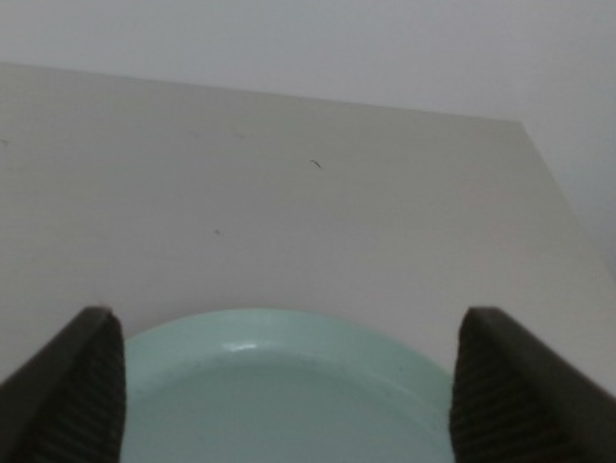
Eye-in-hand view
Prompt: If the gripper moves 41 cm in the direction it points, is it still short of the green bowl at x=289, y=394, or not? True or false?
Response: False.

